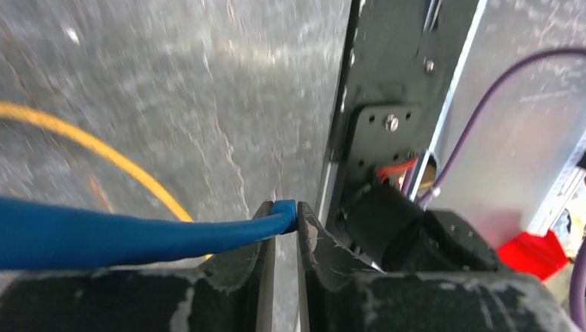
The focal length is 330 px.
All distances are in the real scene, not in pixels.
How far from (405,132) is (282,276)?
224mm

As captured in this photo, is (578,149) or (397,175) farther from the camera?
(578,149)

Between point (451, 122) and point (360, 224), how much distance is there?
147mm

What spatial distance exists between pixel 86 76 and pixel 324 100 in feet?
0.495

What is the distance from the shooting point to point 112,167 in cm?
19.3

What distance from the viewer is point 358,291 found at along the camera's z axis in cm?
3.2

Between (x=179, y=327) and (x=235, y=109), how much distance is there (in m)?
0.192

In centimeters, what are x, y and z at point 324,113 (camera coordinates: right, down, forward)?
(2.4, -4.0, 24.8)

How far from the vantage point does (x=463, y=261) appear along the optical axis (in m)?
0.190

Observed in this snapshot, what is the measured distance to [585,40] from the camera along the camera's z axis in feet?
1.192

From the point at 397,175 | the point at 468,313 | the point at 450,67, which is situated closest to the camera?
the point at 468,313

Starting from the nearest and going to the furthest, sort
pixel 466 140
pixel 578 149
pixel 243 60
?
pixel 243 60 → pixel 466 140 → pixel 578 149

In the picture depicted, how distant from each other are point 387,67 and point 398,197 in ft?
0.340

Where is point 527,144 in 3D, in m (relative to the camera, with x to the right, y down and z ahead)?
(0.305, -0.028, 0.422)

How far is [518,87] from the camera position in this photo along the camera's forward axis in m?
0.347

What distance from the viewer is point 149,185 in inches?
8.23

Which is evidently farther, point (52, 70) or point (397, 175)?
point (397, 175)

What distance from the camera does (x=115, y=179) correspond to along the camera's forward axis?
0.197 meters

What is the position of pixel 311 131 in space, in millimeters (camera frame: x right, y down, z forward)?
(14, -27, 250)

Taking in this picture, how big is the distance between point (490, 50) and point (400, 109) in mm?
110

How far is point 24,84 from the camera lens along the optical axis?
0.155m

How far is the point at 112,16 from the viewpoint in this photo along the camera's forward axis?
158 mm

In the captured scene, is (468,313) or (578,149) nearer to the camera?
(468,313)
